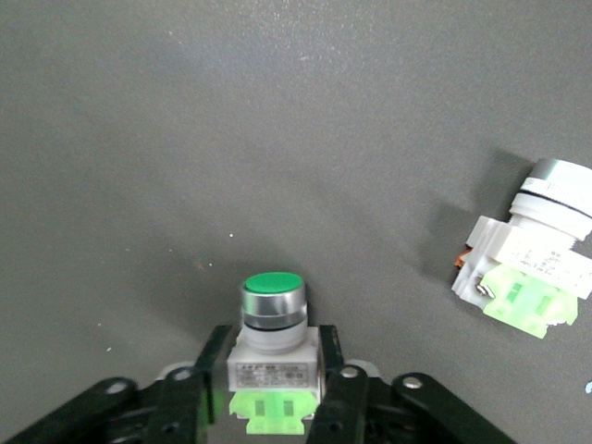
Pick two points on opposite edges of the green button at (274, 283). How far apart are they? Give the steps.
Physical size ≈ 2.4 cm
Edges: (245, 283), (302, 283)
Size in the image = 302 - 245 = 57 px
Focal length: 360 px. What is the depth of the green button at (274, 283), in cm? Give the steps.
Distance from the camera = focal length * physical size / size in the image = 360 * 2.4 / 57 = 15.2 cm
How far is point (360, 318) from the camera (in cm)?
16.7
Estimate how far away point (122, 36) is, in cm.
15.2
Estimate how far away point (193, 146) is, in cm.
15.8
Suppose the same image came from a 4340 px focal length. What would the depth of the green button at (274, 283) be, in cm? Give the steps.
Distance from the camera = focal length * physical size / size in the image = 4340 * 2.4 / 57 = 182.7 cm
